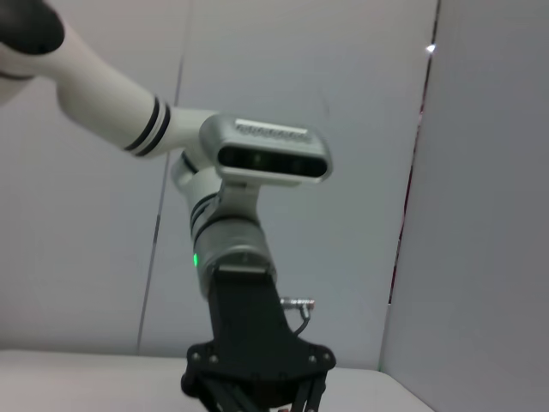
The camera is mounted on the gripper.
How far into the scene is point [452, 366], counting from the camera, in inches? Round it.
The camera is 31 inches from point [452, 366].

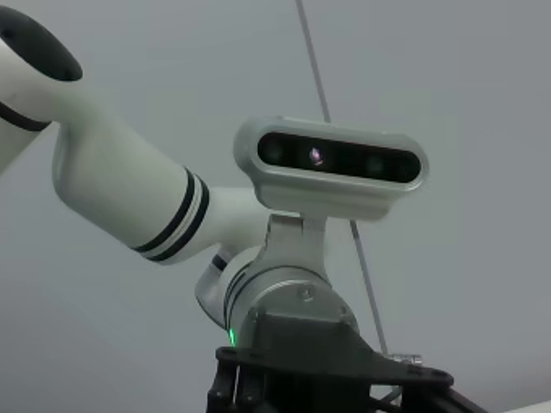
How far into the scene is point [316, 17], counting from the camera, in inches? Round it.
The camera is 34 inches from point [316, 17].

